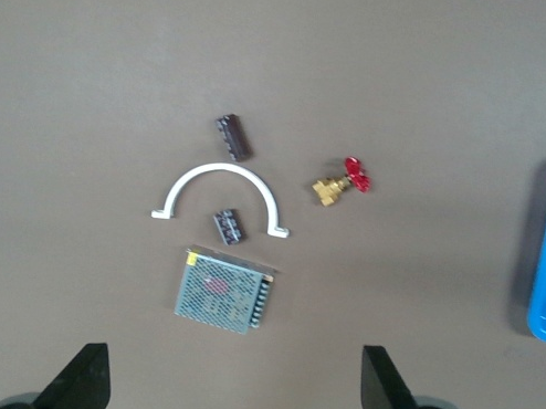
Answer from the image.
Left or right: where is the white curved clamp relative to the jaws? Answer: right
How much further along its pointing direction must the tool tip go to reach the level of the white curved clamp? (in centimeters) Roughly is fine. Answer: 45
